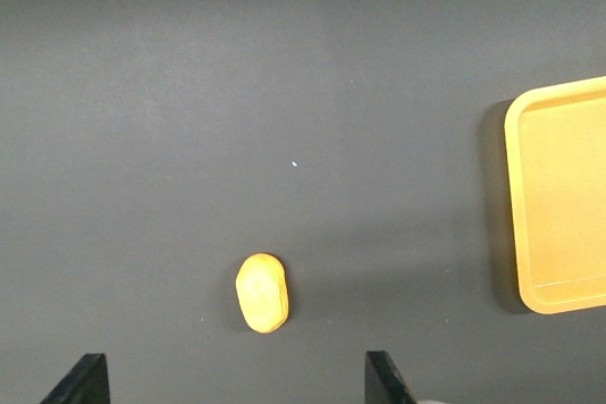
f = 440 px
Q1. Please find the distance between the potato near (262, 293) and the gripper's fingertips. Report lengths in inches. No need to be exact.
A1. approx. 13in

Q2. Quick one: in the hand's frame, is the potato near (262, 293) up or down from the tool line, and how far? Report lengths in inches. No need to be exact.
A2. down: 2in

